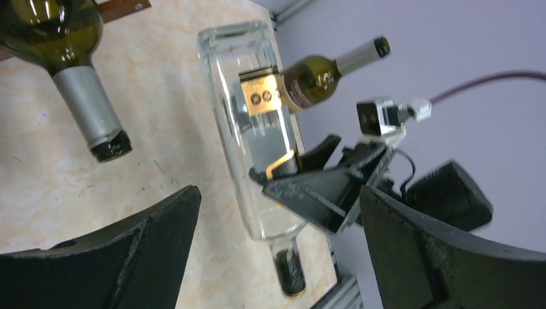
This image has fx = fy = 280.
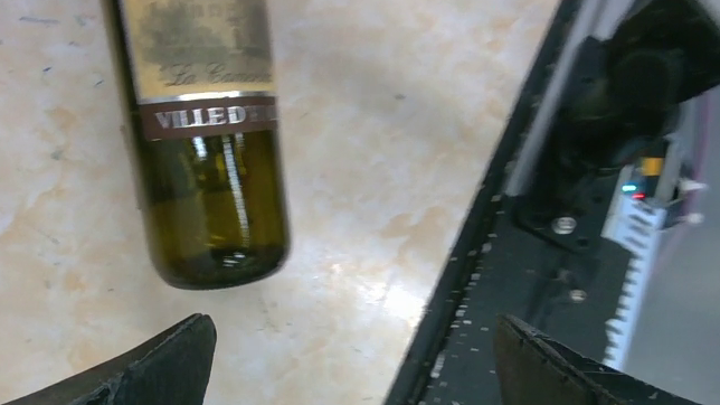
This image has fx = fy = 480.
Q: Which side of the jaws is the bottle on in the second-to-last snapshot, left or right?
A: left
